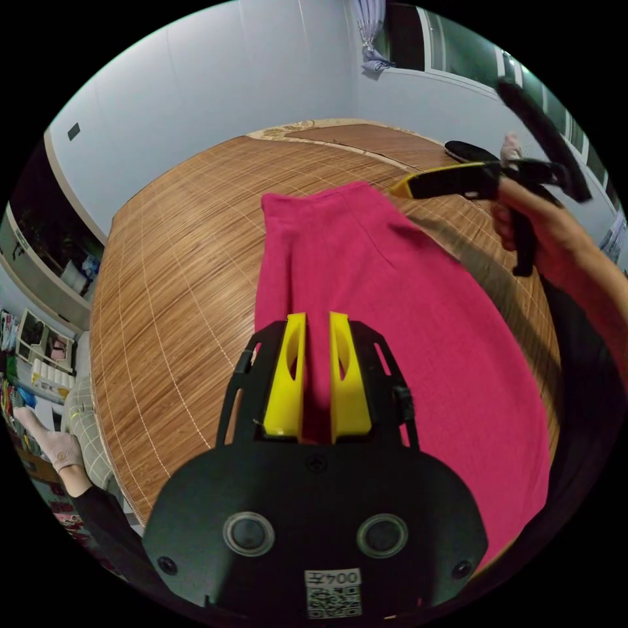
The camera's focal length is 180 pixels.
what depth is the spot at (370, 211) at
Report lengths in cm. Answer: 30 centimeters
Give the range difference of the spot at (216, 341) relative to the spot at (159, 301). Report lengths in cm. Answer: -4 centimeters
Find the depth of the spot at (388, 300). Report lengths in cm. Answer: 24 centimeters
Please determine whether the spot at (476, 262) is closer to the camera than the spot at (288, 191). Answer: yes
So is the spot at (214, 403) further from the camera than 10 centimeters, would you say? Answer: yes
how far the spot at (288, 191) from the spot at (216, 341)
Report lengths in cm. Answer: 38 centimeters
